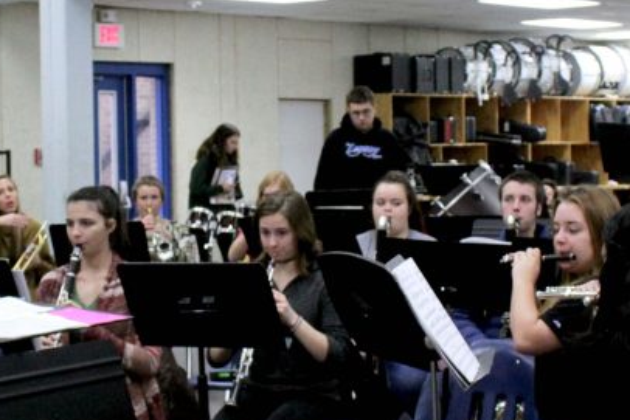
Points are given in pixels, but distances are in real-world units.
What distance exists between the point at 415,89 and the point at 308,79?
3.68ft

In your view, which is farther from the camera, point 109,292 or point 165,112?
point 165,112

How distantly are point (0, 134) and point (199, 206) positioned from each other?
254cm

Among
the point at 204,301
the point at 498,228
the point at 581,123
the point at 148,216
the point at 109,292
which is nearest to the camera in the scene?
the point at 204,301

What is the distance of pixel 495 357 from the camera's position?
4.86 meters

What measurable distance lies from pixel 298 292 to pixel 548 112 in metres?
12.0

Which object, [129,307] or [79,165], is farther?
[79,165]

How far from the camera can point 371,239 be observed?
20.6ft

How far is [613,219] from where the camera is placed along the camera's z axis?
3.01m

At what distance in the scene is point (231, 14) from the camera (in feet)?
44.9

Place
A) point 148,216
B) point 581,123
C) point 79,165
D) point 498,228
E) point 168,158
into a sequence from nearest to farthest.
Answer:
point 498,228
point 148,216
point 79,165
point 168,158
point 581,123

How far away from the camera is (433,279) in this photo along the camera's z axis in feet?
15.3

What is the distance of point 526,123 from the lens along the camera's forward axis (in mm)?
16161

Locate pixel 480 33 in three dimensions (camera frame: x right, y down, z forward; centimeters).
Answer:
(189, -203, 1663)

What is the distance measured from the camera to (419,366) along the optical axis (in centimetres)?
379

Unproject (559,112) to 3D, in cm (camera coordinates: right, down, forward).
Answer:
(279, -112, 1667)

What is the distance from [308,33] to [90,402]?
1157 cm

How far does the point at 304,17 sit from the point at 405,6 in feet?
4.13

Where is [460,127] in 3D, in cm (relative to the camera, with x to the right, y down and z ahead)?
(151, -86, 1513)

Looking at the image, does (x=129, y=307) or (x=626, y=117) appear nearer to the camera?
(x=129, y=307)

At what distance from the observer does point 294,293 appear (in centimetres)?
504

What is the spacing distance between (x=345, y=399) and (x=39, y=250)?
2.17 meters

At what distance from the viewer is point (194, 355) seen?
347 inches
